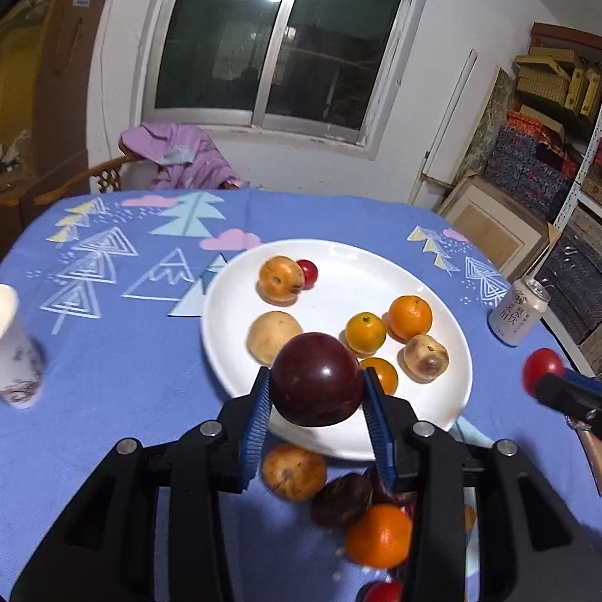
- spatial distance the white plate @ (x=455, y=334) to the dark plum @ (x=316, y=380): 23 centimetres
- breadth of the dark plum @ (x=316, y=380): 4 centimetres
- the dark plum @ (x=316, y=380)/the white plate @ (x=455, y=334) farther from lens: the white plate
